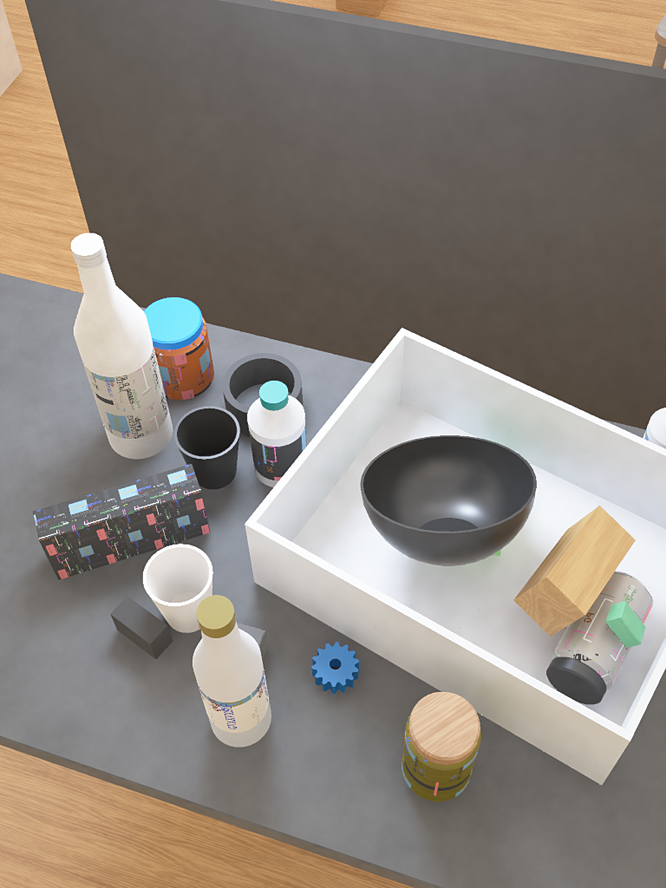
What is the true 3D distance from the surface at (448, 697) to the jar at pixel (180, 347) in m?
0.505m

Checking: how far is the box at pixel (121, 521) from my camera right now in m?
1.050m

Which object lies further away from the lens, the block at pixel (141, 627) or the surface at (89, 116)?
the surface at (89, 116)

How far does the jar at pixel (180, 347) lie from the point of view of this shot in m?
1.157m

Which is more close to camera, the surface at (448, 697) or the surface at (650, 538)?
the surface at (448, 697)

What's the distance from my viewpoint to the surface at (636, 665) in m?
1.025m

